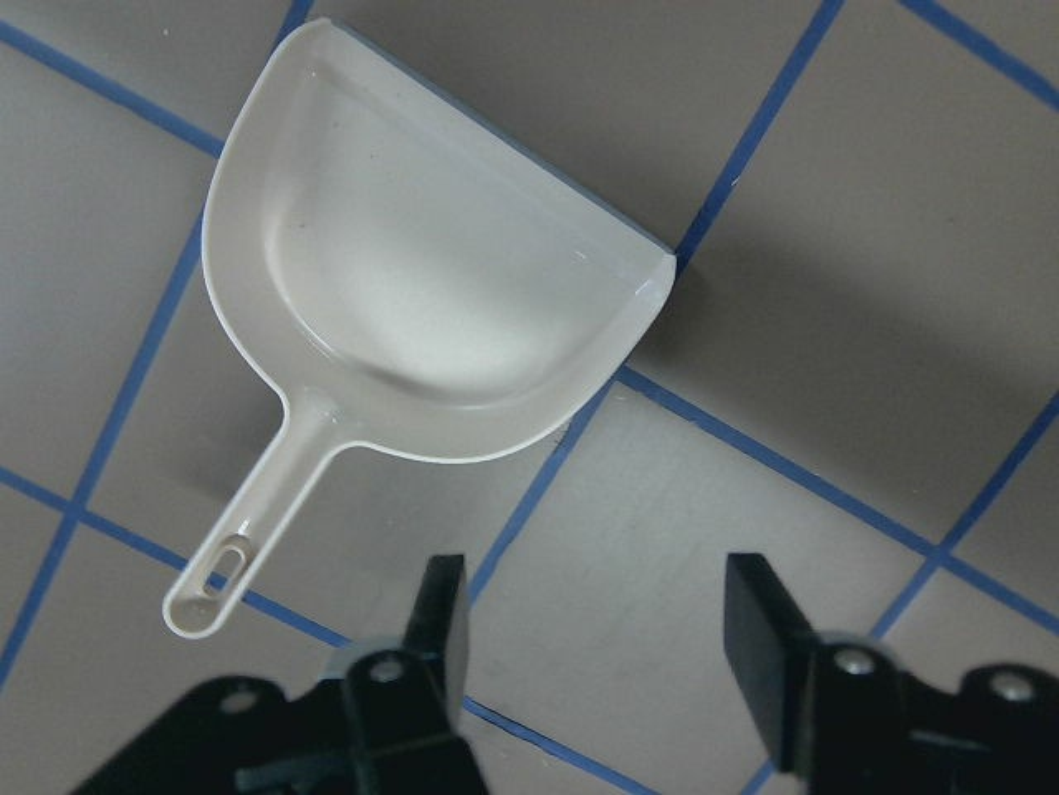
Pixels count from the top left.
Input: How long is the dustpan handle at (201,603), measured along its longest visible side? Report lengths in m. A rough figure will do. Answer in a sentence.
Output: I'd say 0.13 m.
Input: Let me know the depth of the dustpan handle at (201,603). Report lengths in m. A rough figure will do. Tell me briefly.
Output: About 0.38 m from the camera.
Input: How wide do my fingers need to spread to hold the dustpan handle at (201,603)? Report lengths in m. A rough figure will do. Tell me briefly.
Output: Maybe 0.03 m.
